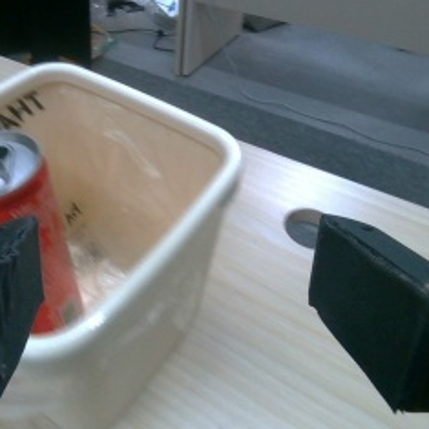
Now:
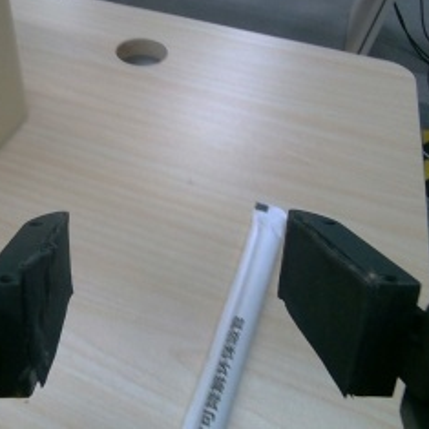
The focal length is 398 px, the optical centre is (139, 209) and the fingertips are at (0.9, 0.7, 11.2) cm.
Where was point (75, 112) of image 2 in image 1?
[246, 307]
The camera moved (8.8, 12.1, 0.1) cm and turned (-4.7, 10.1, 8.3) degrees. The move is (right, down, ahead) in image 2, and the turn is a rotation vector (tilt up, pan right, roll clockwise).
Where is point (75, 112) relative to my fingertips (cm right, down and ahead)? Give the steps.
Match in image 1: (246, 307)
Lens distortion: small
Without the rotation = (246, 307) rotated by (4.7, -10.1, -8.3) degrees = (183, 260)
Disparity in y = 260 - 112 = 148 px
Pixels from centre = 260 - 209 = 51 px
Depth = (focal length * move down - pixels from centre * move ahead) / disparity = (398 * 12.1 - 51 * 0.1) / 148 = (4815.8 - 5.1) / 148 = 4810.7 / 148 = 32.5 cm
Right of the camera = (x - centre x) * depth / focal length = (75 - 139) * 32.5 / 398 = -5.2 cm
Down from the camera = (y - centre y) * depth / focal length = (112 - 209) * 32.5 / 398 = -7.9 cm
Offset = (right, down, depth) - fingertips = (-5.2, -7.9, 32.5) - (0.9, 0.7, 11.2) = (-6.1, -8.6, 21.3) cm
Would the fingertips close on that exact spot? no
